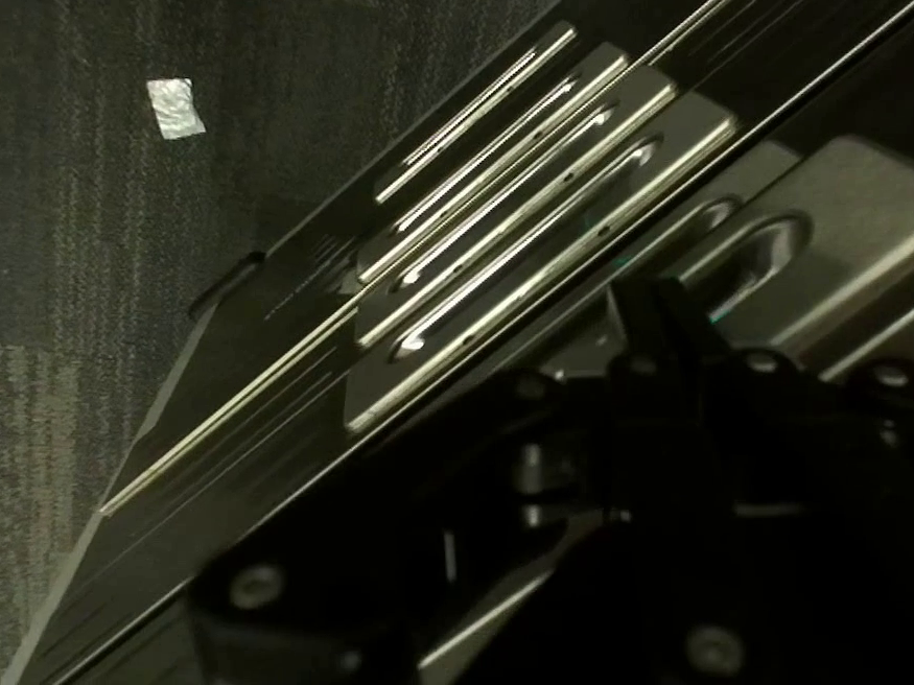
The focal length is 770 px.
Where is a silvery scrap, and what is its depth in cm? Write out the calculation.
Location: (176, 109)
Edge pixels: (167, 79), (184, 138)
Apparent size = sqrt((184 - 167)^2 + (138 - 79)^2) = 61 px
True size ≈ 7.1 cm
Depth = focal length * true size / apparent size = 770 * 7.1 / 61 = 89.6 cm
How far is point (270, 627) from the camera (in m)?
0.077
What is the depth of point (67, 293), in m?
1.030
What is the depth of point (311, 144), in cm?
99.1
